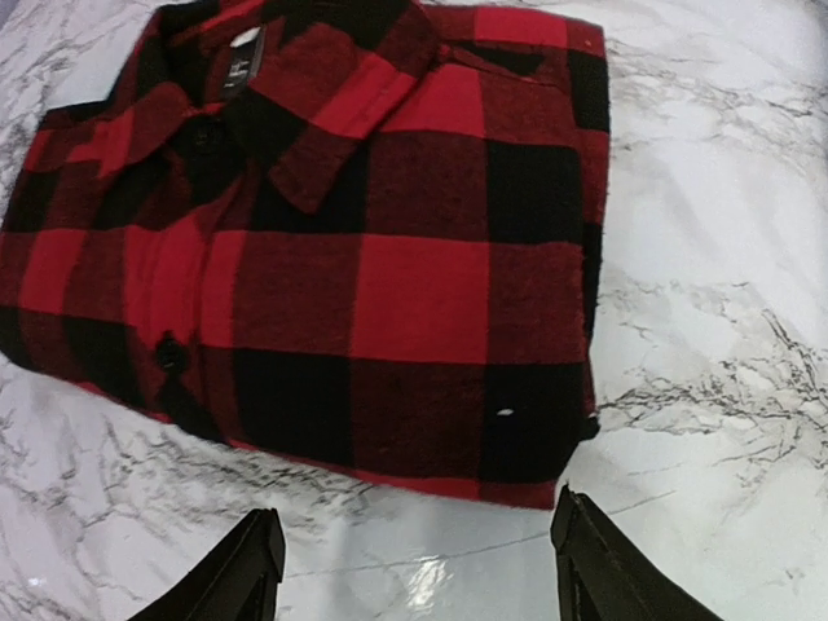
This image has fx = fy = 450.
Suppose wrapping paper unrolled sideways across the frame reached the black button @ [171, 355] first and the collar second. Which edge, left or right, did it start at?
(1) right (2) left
2
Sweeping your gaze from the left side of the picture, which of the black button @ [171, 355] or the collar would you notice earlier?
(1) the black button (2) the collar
1
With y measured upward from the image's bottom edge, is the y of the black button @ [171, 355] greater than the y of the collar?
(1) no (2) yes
1
